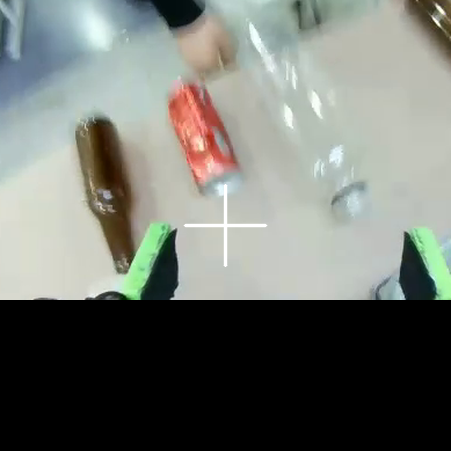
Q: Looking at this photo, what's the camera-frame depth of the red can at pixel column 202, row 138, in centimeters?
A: It's about 46 cm away.
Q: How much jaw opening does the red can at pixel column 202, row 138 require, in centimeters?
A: That'd be about 5 cm.
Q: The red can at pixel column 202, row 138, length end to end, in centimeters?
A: Around 14 cm, longest side.
